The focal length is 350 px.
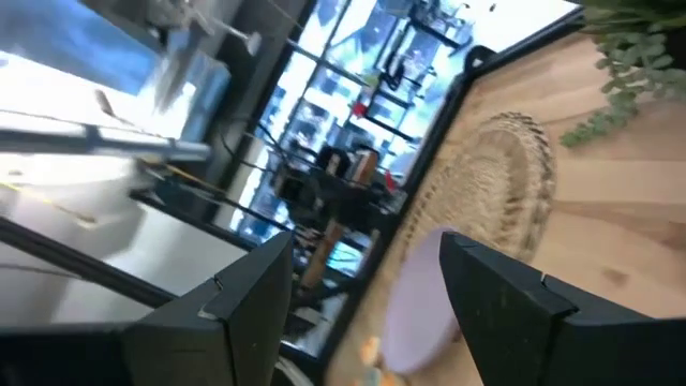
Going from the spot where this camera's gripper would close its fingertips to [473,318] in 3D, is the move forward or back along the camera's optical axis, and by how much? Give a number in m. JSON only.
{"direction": "back", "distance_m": 0.023}

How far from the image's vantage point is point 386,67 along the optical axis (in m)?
4.34

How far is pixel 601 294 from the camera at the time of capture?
9.97 inches

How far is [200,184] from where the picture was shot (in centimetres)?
438.2

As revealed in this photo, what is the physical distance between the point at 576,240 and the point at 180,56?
396.1 cm

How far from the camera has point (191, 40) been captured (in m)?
3.56

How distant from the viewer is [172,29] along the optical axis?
3227 millimetres

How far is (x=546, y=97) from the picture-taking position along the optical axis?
44.7 cm

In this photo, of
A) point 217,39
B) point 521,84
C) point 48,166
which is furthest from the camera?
point 217,39

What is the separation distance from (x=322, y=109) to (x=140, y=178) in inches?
91.12

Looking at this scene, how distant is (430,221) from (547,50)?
314 millimetres

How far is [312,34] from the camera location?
14.273 ft

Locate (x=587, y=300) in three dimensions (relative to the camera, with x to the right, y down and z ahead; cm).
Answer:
(4.6, 2.0, 6.4)

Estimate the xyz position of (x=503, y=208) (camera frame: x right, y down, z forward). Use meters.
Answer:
(0.194, 0.021, 0.416)

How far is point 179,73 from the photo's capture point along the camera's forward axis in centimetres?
359.1

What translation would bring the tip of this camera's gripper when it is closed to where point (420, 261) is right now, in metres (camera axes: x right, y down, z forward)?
(0.110, 0.088, 0.421)

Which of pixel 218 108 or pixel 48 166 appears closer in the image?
pixel 48 166

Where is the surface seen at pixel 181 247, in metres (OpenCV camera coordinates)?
(-1.694, 0.592, 3.668)

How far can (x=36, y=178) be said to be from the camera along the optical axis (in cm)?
272.2

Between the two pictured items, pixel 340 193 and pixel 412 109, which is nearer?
pixel 340 193

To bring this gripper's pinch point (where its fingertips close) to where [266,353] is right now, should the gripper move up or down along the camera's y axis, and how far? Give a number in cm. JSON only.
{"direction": "down", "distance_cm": 1.8}

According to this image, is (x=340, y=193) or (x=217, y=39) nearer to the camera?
(x=340, y=193)

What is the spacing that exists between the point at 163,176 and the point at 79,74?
2222mm

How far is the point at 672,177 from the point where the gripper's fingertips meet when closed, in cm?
26.4

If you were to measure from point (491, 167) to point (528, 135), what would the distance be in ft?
0.23

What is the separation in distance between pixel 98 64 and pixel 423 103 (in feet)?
11.06

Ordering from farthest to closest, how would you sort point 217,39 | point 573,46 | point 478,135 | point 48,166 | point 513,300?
point 217,39, point 48,166, point 478,135, point 573,46, point 513,300
